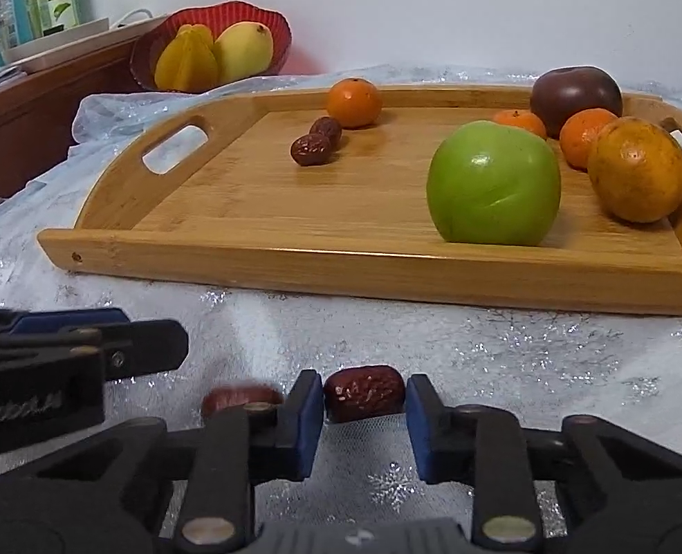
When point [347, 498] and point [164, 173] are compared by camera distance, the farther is point [164, 173].
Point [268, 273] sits 228 millimeters from the camera.
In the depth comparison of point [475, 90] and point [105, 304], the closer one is point [105, 304].
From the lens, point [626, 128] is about 208 millimeters away.
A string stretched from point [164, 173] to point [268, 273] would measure 152 millimeters.
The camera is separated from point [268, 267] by 225 millimeters.
